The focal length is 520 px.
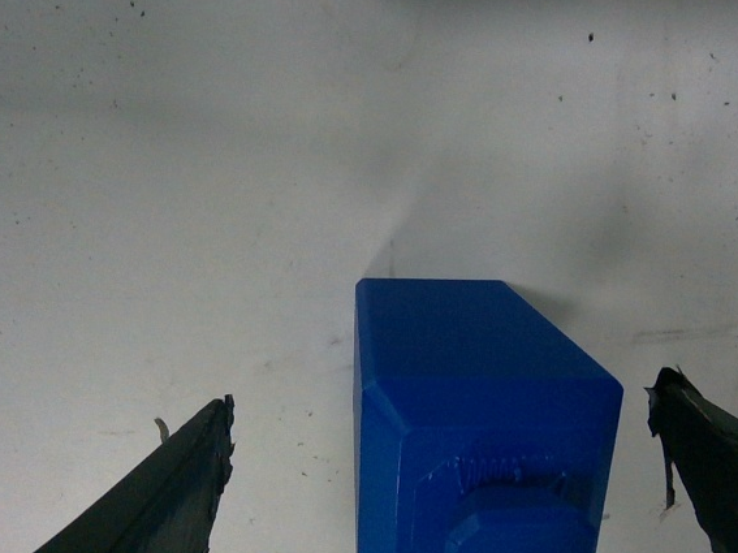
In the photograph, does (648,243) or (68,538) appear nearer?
(68,538)

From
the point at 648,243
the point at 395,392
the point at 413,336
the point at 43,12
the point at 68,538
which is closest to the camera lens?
the point at 68,538

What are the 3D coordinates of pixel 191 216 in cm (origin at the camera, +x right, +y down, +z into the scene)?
(-4.9, -1.7, 14.6)

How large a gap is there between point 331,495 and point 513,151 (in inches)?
4.84

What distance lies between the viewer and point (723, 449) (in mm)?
81

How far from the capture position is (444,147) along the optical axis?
146 millimetres

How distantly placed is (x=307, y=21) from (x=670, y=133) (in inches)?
4.26

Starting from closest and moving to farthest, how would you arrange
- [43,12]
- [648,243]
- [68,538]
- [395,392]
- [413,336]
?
[68,538], [395,392], [413,336], [43,12], [648,243]

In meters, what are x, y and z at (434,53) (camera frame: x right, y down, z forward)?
(0.018, -0.060, 0.140)

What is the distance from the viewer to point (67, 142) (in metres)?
0.139

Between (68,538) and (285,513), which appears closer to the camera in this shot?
(68,538)

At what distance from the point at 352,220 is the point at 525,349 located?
66 millimetres

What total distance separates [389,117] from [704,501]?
0.113 metres

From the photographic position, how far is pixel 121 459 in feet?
0.533

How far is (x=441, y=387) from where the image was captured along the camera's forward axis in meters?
0.088

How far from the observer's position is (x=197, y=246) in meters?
0.148

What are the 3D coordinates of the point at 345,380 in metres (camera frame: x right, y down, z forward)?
(-0.007, 0.032, 0.161)

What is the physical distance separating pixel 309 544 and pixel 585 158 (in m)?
0.153

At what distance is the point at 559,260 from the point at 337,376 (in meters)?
0.076

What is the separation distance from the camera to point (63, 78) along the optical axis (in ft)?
0.443

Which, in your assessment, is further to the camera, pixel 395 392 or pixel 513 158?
pixel 513 158

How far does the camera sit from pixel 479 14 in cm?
13.9

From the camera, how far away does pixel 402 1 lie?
0.448 ft
